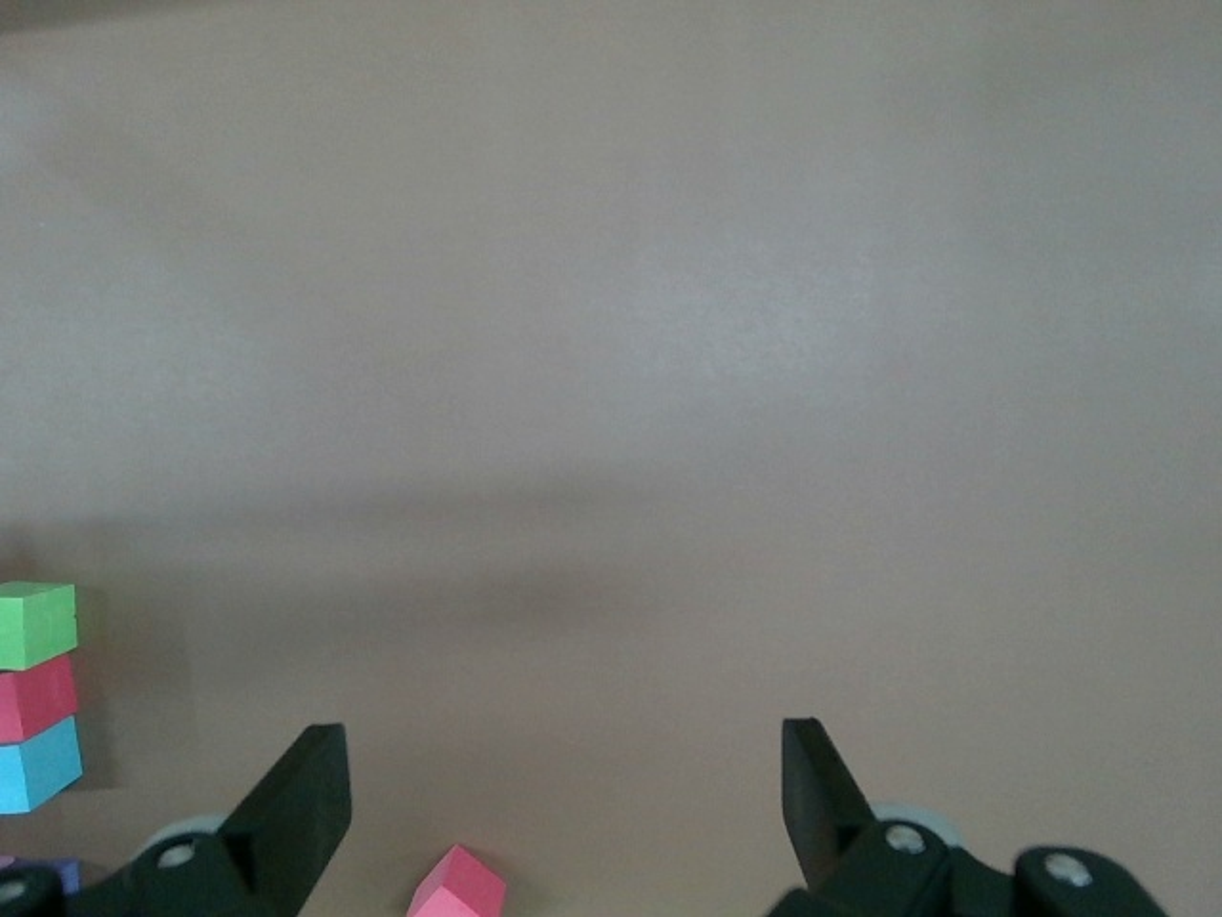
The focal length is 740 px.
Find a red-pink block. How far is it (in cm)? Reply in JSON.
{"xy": [461, 887], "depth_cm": 63.4}
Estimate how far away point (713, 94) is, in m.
0.605
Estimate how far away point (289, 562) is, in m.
0.653
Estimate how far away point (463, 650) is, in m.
0.656
